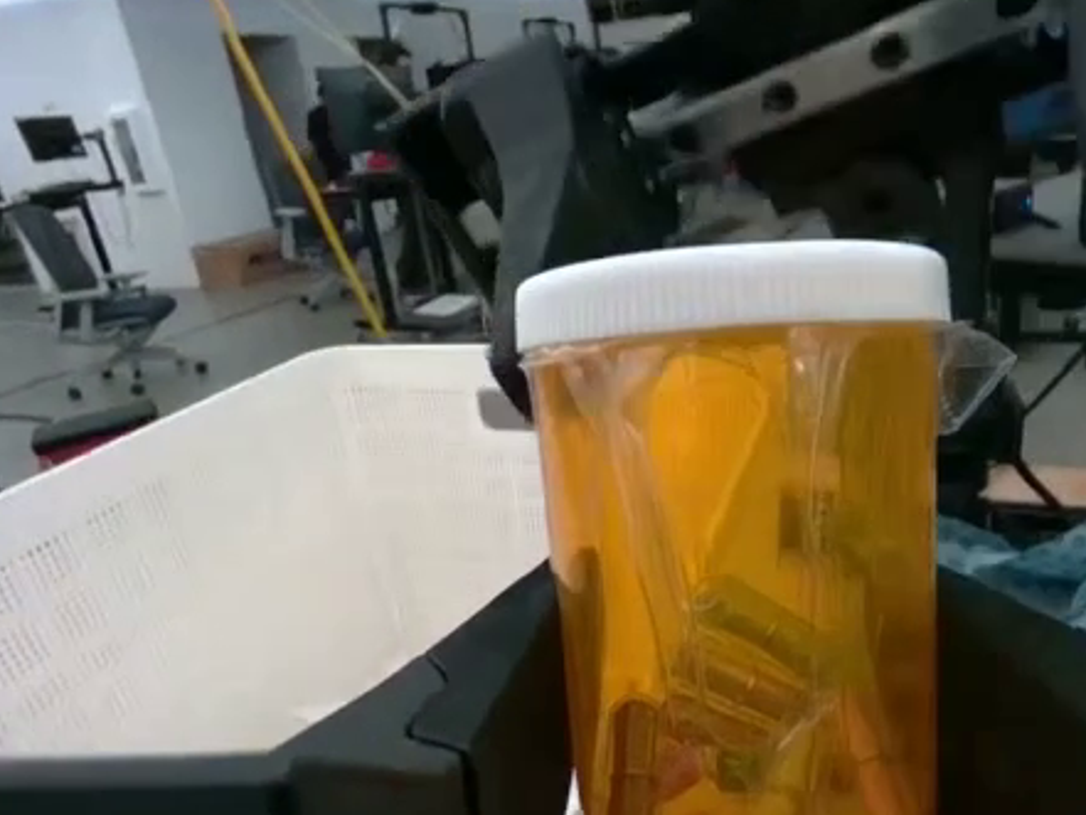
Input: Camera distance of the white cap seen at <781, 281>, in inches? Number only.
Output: 3.0
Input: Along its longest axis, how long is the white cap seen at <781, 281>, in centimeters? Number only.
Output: 4.5
